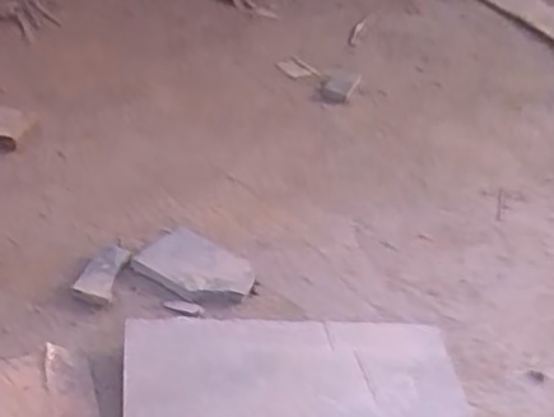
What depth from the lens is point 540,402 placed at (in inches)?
41.30

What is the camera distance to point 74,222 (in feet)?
4.070

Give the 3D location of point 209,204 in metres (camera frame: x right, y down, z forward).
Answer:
(-0.120, -0.006, 1.326)

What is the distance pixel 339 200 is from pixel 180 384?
1.784 ft

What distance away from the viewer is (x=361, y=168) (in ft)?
4.700

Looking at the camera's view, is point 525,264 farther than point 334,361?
Yes

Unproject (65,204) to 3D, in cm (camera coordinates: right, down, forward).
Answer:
(-36.8, -0.8, 128.0)

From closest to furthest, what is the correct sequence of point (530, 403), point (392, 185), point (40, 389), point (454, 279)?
point (40, 389) → point (530, 403) → point (454, 279) → point (392, 185)

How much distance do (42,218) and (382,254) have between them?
0.573 meters

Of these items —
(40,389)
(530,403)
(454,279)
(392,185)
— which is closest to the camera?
(40,389)

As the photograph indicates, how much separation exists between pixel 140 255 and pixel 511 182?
2.281 ft

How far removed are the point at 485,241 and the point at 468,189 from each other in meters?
0.114

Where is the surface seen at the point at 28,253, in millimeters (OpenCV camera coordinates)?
(-400, 71, 1174)

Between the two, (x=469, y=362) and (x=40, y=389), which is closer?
(x=40, y=389)

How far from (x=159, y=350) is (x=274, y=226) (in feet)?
1.389

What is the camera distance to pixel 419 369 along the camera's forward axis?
1.036 m

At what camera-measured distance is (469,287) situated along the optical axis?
121.8cm

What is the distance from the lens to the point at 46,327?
40.71 inches

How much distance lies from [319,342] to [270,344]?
6.9cm

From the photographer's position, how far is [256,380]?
3.205 ft

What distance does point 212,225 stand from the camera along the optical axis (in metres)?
1.286

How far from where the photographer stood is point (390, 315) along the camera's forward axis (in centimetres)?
113.2

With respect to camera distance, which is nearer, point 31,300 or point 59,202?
point 31,300
